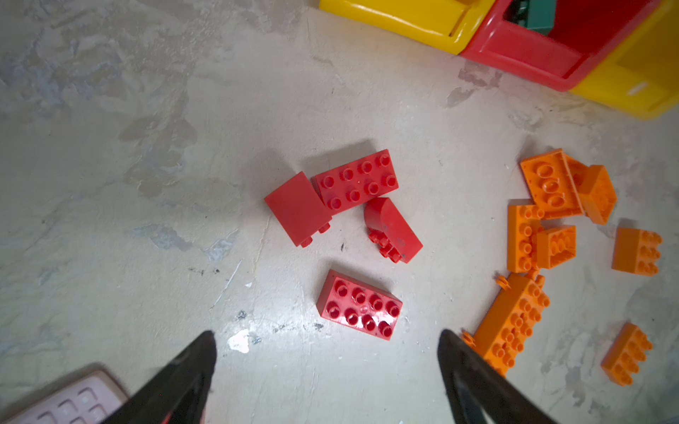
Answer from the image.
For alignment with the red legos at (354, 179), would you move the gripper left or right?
Right
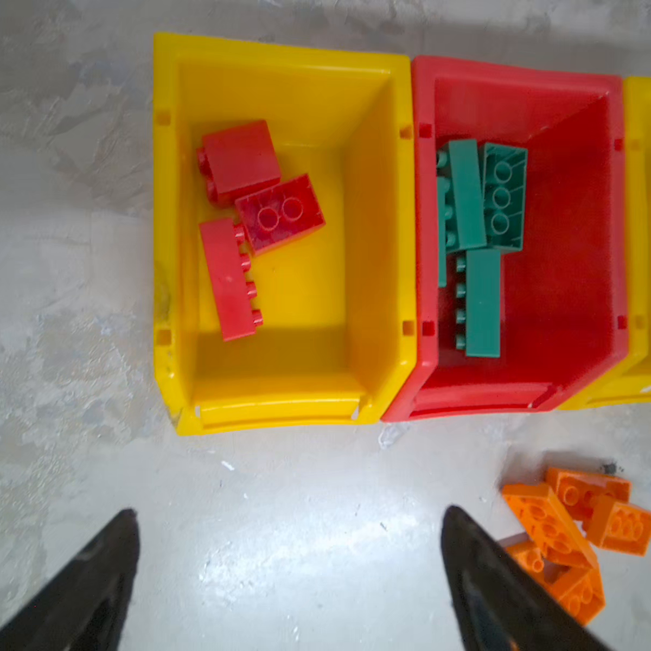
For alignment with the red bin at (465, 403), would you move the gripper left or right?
Right
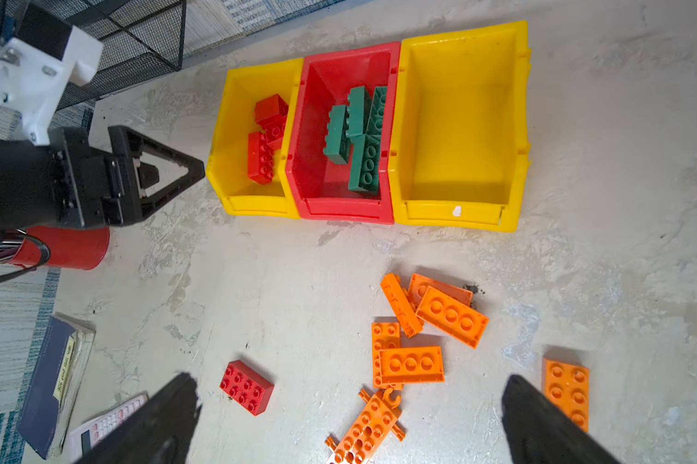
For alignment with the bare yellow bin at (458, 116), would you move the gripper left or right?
Right
